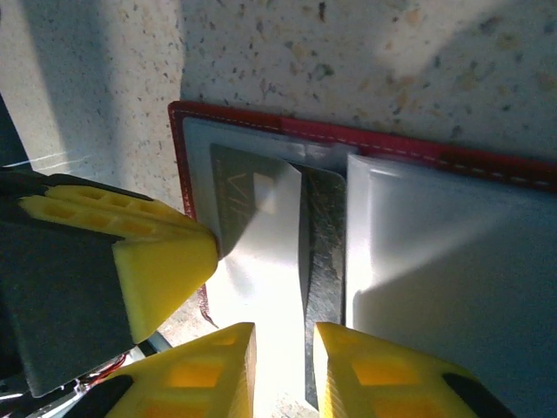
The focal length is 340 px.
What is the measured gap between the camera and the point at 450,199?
62 millimetres

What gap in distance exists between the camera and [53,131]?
0.308m

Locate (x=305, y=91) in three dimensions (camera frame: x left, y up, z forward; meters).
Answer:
(-0.006, 0.029, 0.083)

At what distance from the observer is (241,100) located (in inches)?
3.97

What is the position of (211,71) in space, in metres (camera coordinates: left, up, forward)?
(0.021, 0.044, 0.106)

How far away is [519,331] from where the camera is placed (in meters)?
0.063

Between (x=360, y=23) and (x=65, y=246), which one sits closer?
(x=360, y=23)

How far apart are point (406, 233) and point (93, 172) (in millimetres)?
253

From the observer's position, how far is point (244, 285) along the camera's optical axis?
13.1cm

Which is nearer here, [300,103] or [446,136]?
[446,136]

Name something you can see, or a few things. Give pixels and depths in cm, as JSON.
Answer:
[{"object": "dark card", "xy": [322, 252], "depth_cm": 9.2}]

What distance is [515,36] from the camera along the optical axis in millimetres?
50

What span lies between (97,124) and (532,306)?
225mm

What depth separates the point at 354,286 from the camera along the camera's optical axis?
88mm

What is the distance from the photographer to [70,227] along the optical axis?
9.7cm

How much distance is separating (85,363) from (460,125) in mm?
120

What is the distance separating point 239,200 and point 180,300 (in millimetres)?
40

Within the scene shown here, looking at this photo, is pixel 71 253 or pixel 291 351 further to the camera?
pixel 291 351
